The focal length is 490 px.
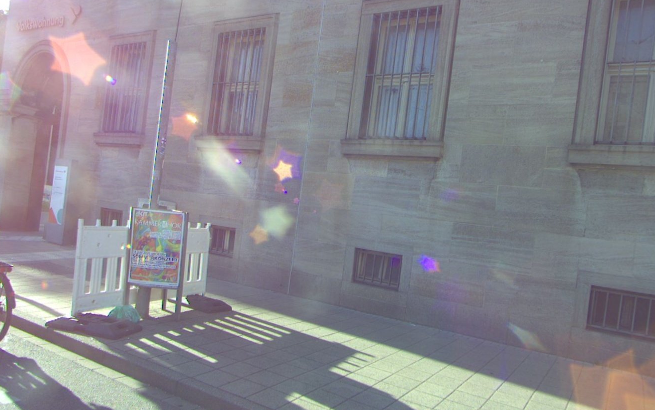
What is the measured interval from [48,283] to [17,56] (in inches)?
362

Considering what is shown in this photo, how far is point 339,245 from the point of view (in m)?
7.92

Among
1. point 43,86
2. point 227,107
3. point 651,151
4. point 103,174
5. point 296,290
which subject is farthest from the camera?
point 43,86

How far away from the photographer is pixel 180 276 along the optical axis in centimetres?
580

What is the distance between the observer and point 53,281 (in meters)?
7.80

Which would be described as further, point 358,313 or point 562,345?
point 358,313

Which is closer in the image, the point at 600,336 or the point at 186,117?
the point at 600,336

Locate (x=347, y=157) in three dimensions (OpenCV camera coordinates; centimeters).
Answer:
(33, -73, 793)

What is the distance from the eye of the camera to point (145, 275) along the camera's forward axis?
5.76 m

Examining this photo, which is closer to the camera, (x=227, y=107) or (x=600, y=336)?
(x=600, y=336)

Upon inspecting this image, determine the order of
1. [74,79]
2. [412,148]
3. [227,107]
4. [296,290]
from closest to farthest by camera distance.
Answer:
[412,148] → [296,290] → [227,107] → [74,79]

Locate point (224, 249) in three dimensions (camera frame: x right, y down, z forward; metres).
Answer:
(-1.98, 0.82, 9.43)

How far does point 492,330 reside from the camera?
21.3 ft

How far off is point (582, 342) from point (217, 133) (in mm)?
7237

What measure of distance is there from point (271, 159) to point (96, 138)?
16.7 feet

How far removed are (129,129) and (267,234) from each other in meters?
4.57

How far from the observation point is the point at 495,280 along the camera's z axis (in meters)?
6.59

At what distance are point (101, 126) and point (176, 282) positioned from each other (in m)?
7.12

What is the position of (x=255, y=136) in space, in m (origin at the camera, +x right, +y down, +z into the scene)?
(-1.30, -1.18, 8.96)

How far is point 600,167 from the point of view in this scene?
6007 mm

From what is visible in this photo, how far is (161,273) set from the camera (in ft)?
19.0

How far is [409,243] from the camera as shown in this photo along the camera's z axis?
23.8 feet

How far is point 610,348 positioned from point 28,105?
1513 centimetres
